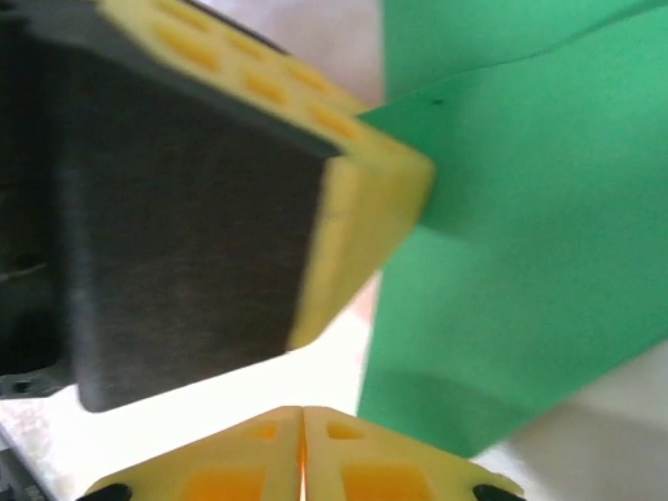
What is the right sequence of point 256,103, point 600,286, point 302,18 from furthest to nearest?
1. point 302,18
2. point 600,286
3. point 256,103

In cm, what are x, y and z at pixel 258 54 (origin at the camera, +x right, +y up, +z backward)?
(-1.2, 3.2, -8.1)

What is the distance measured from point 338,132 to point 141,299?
0.119ft

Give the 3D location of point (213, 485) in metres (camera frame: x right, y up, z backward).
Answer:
(-0.017, -0.033, -0.071)

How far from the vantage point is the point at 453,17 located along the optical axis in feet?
0.321

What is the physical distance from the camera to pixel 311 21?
123mm

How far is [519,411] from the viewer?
0.097m

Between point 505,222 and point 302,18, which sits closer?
point 505,222

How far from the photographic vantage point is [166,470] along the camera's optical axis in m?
0.067

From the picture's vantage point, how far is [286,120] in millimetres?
65

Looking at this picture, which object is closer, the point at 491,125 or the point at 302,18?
the point at 491,125

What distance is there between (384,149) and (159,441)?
0.169 metres

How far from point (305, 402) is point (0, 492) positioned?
340 mm

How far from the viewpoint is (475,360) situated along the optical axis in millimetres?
102

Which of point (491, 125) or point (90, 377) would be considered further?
point (491, 125)

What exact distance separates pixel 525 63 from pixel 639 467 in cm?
6.8

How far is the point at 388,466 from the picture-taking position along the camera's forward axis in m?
0.071

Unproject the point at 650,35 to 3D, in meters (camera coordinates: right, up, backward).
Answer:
(0.046, 0.032, -0.077)

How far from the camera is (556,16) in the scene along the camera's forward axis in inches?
3.36

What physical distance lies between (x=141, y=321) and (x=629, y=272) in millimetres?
74

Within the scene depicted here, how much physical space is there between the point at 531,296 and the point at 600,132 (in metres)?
0.030

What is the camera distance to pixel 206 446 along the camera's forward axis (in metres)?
0.073

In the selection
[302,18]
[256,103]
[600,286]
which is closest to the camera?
[256,103]
